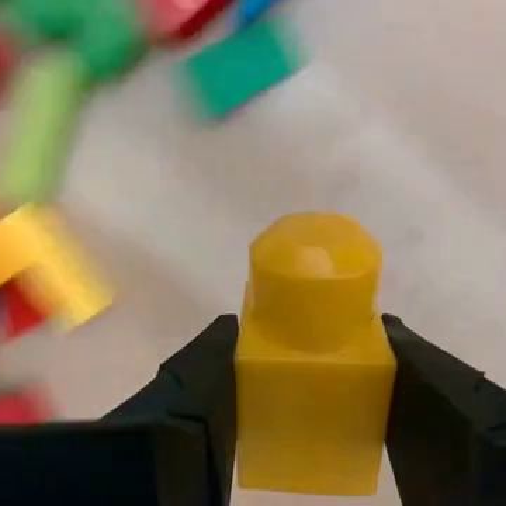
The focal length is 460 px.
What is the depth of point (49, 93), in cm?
23.3
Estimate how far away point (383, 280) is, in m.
0.280
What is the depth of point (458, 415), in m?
0.063
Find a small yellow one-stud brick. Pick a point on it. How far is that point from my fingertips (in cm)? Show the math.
Where the fingertips would meet: pixel (313, 332), depth ~ 10.9 cm
Small yellow one-stud brick: pixel (311, 368), depth ~ 8.1 cm
Forward = object depth - fingertip depth = 8.1 - 10.9 = -2.8 cm
Right of the fingertips ~ -0.3 cm
Down from the fingertips ~ 0.2 cm
Distance = sqrt(forward**2 + right**2 + down**2) = sqrt((-2.8)**2 + (-0.3)**2 + 0.2**2) = 2.8 cm
